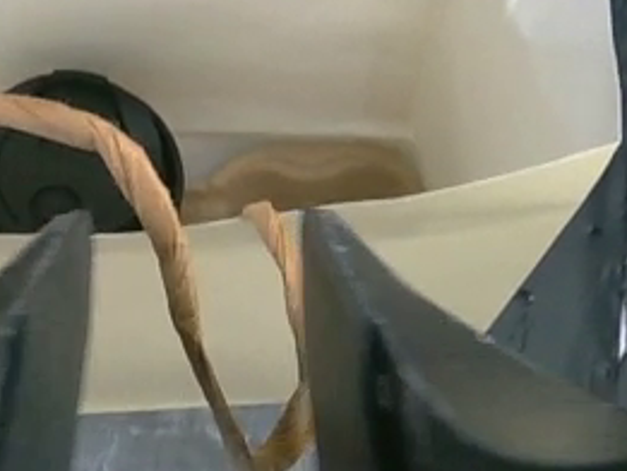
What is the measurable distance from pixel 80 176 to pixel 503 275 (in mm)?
152

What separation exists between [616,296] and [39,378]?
0.41 m

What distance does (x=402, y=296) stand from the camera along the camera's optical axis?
0.11 metres

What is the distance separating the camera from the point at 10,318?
0.322 ft

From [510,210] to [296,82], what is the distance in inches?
7.50

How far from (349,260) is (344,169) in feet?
1.03

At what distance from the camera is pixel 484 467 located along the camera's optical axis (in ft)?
0.18

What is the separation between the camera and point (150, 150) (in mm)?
343

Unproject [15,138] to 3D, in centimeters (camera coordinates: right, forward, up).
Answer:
(-10.9, 33.4, 3.5)

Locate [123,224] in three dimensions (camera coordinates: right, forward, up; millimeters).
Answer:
(-67, 329, 4)

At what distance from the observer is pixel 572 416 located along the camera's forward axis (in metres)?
0.08

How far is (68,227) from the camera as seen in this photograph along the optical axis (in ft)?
0.44

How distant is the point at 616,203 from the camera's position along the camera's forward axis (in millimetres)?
484

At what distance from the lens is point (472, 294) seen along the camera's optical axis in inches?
11.22

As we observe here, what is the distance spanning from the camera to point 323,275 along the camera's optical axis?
12.3 cm

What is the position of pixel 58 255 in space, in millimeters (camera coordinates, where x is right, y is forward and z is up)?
(-33, 121, -3)

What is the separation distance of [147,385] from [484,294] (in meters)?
0.16

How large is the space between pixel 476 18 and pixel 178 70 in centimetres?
13.7
